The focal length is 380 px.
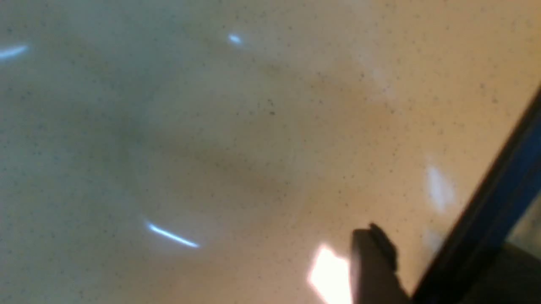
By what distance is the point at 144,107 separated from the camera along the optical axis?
0.170 m

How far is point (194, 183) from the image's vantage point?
17.6 centimetres

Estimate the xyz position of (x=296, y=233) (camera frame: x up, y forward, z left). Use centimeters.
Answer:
(-3.6, 18.4, -0.9)

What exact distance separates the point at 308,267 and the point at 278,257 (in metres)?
0.016

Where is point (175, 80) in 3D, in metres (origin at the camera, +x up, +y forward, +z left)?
(0.034, 0.167, 0.045)

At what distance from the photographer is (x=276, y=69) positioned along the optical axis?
0.546 ft

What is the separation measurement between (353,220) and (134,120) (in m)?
0.111

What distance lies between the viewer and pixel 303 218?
182 mm

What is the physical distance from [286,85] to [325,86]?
1.7 cm

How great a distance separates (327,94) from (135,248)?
0.389ft

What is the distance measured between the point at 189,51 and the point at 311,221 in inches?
3.73

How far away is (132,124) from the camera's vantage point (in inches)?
6.77

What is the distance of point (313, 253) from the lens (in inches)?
7.39

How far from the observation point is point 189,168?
17.4cm

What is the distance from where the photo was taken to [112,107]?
0.171 m

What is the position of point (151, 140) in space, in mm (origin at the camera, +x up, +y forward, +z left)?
(8, 172, 57)

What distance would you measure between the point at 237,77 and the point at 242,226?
0.069m

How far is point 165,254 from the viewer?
0.622 ft
